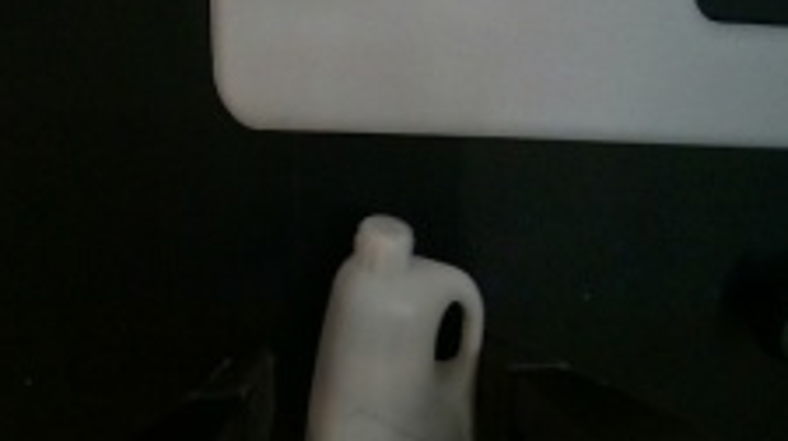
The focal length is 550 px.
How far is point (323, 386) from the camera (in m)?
0.127
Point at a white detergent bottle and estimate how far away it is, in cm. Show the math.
Location: (390, 428)
Opposite edges: (315, 390), (471, 405)
Apparent size = √((471 − 315)² + (405 − 390)²) = 157 px
True size ≈ 3.8 cm
Distance from the camera = focal length × true size ÷ apparent size = 550 × 3.8 ÷ 157 = 13.3 cm
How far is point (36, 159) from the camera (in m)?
0.118
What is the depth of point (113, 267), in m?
0.131
